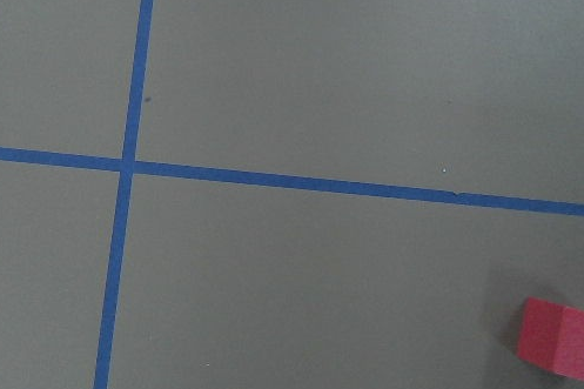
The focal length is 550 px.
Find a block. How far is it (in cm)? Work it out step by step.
Location: (575, 343)
Endpoints: (562, 375), (579, 310)
Apparent size = sqrt((579 - 562)**2 + (375 - 310)**2) = 67 px
Real size ~ 4.8 cm
Depth = focal length * real size / apparent size = 550 * 4.8 / 67 = 39.4 cm
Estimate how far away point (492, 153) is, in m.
0.457
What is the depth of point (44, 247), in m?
0.419
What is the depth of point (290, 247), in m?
0.435
